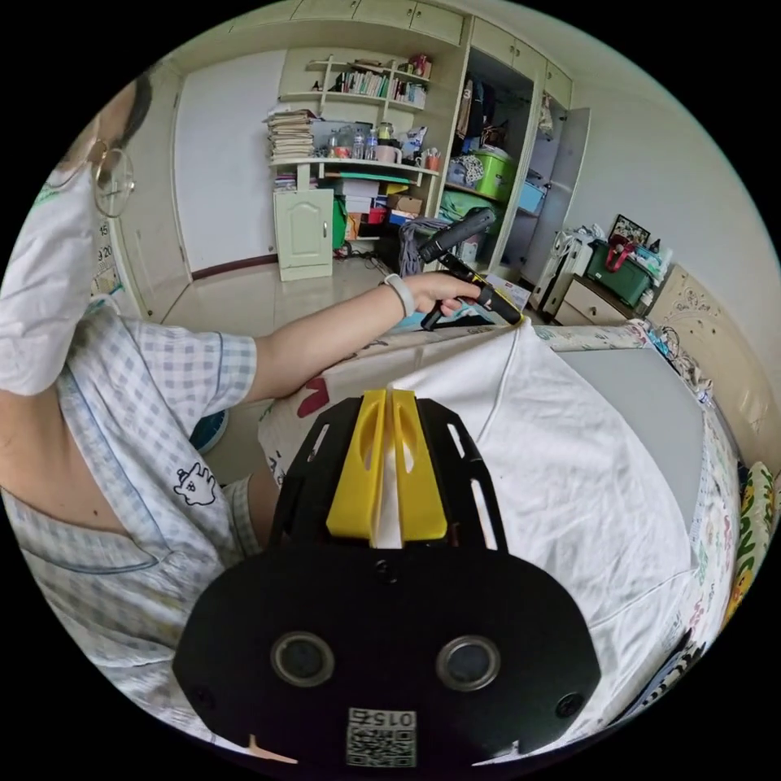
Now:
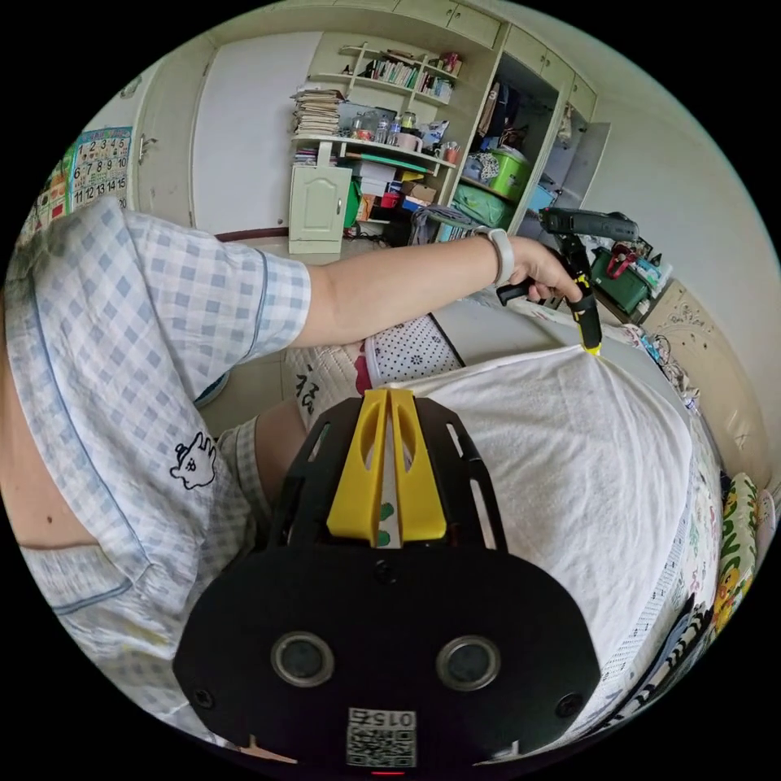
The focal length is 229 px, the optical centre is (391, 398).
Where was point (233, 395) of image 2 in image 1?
[234, 439]
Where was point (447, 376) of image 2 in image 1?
hidden
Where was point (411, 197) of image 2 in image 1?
[397, 210]
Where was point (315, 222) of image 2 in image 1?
[302, 247]
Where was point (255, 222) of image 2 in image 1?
[246, 251]
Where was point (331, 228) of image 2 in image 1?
[320, 251]
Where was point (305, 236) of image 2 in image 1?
[295, 262]
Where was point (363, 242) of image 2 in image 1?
[355, 260]
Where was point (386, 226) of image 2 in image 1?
[377, 242]
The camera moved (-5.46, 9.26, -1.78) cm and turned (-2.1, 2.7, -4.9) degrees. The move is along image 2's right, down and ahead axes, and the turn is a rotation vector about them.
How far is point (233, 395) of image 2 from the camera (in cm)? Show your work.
In image 1: (234, 439)
Lens distortion: too large to triangulate
Estimated depth ≈ 79.5 cm
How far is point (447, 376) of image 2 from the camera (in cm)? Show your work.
In image 1: hidden, so can't triangulate
Estimated depth ≈ 20.9 cm
